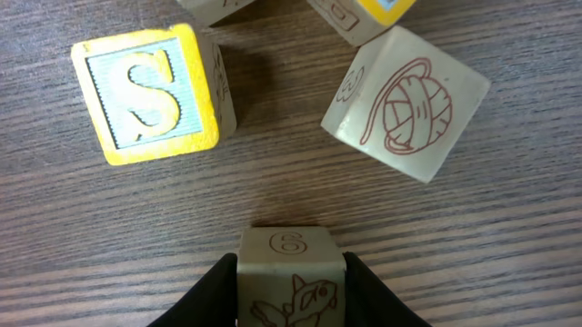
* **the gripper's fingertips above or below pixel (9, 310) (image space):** Above.
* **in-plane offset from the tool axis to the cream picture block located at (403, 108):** Right: 3 cm, up: 5 cm.
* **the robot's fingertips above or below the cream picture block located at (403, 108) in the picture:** Below.
